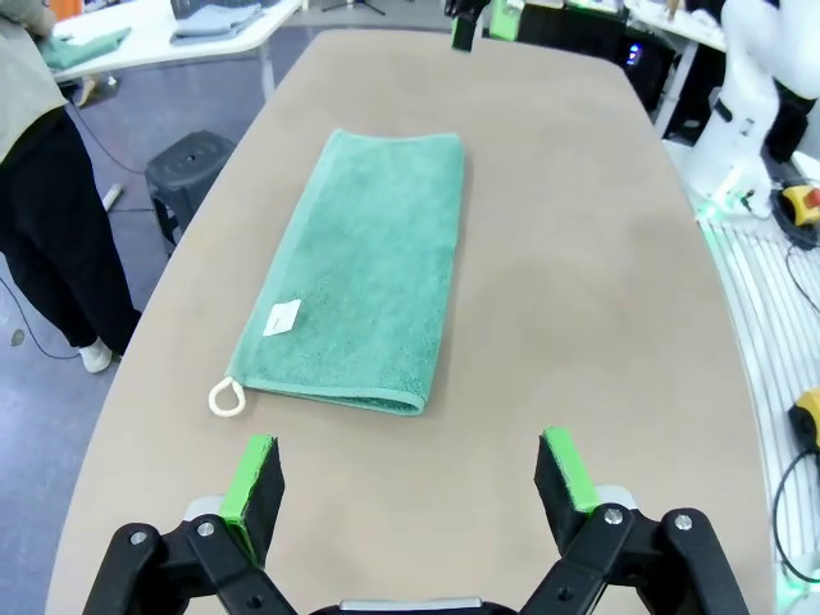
viewer distance to the white label near (283, 314) = 15.4 in
true width of the mint green towel near (365, 250) = 6.6 in
